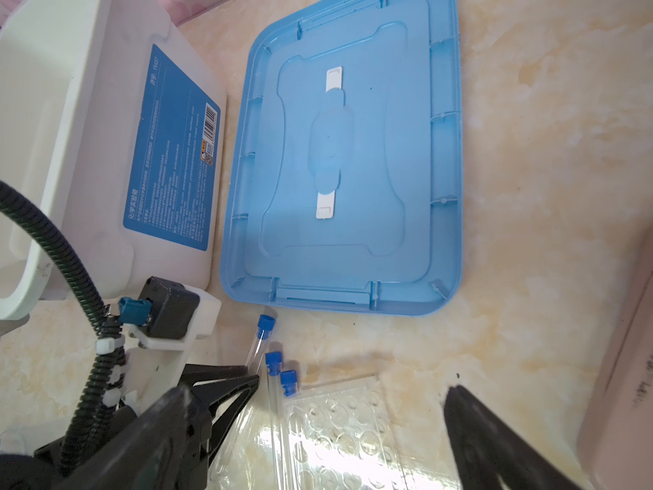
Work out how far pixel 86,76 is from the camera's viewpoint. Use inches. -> 7.7 in
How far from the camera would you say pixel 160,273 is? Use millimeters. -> 257 mm
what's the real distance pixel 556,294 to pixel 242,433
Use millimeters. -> 294 mm
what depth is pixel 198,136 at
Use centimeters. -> 31.8 cm
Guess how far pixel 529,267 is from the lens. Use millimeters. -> 210 mm
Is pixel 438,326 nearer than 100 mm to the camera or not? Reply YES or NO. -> NO
